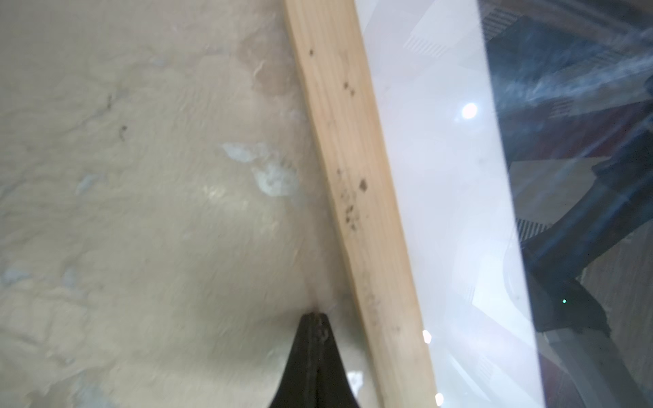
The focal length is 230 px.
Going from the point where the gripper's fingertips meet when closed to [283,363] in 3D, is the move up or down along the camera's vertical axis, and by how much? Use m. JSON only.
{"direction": "down", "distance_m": 0.018}

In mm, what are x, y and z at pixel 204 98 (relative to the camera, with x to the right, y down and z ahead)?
(-43, -36, 90)

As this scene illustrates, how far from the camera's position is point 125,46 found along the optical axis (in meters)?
0.087

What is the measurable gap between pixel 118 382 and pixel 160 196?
0.079 m

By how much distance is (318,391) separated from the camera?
6.1 cm

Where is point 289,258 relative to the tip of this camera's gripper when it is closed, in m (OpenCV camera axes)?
(-0.010, -0.027, 0.002)

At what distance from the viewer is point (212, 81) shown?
8.9 centimetres

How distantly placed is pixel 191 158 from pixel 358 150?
66mm

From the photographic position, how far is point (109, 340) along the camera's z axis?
9.7 centimetres

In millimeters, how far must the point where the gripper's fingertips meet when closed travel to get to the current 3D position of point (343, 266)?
27

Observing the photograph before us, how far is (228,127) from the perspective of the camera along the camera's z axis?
0.091 m

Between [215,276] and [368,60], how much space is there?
0.339 feet

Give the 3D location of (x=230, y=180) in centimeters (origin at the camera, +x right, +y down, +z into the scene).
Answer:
(-3.4, -0.7, 9.3)

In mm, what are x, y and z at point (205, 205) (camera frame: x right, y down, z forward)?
(-45, 3, 93)

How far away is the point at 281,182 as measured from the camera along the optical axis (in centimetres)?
9.3

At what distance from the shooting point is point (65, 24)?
0.086 m

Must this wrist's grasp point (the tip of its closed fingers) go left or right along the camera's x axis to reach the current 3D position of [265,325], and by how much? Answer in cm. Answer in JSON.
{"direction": "left", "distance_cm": 2.1}

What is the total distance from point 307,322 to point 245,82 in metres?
0.090

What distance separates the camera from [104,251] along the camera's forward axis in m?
0.094

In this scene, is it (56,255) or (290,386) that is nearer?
(290,386)

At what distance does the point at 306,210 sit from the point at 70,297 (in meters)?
0.104

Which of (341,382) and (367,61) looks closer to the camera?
(341,382)

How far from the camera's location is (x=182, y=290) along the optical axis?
9.6 centimetres

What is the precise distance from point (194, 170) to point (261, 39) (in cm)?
5.5

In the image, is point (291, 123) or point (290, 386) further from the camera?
point (291, 123)
